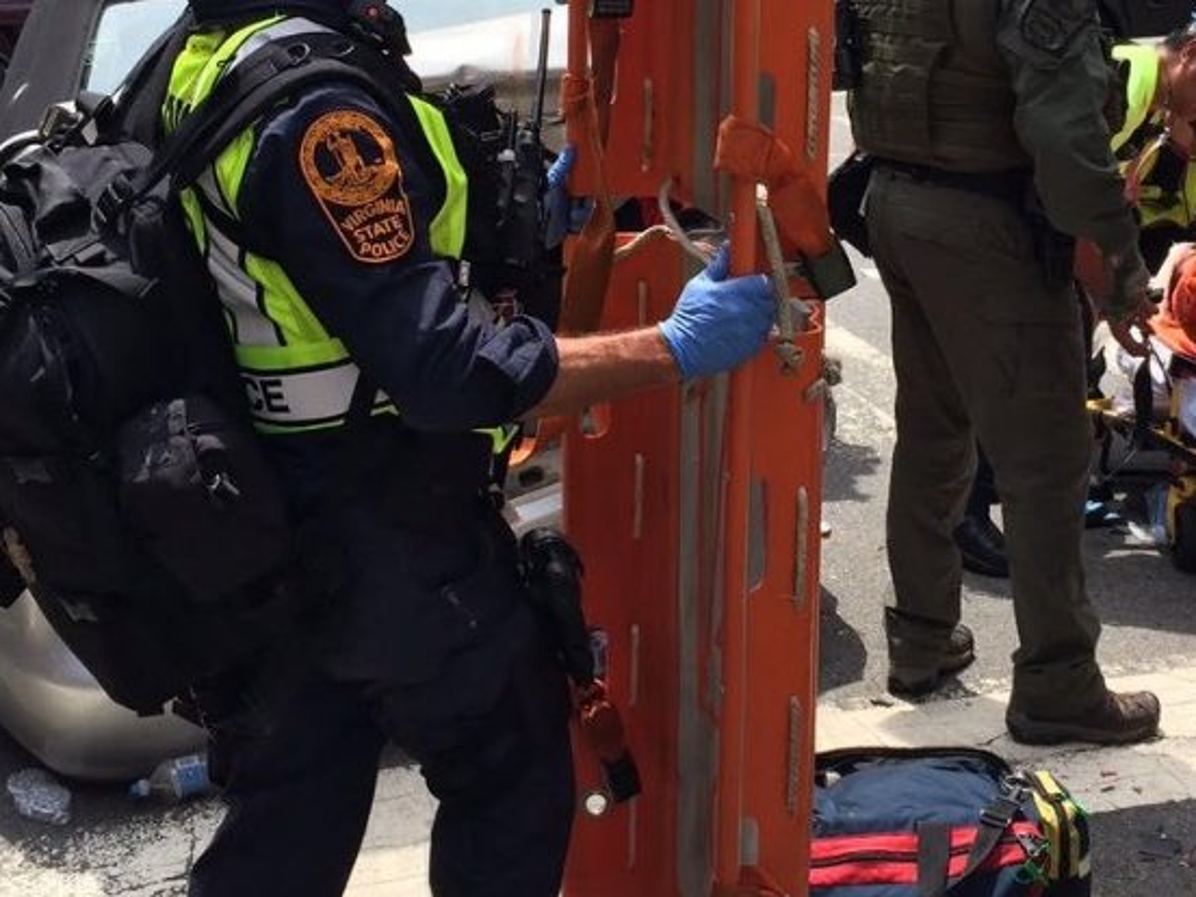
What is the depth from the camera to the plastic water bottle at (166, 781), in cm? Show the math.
Edge pixels: (130, 789), (210, 771)
Real size across the line of sight ≈ 16.5 cm
Size in the image = √((210 - 130)² + (789 - 771)²) = 82 px
Focal length ≈ 1760 px
Depth = focal length · real size / size in the image = 1760 · 16.5 / 82 = 354.1 cm
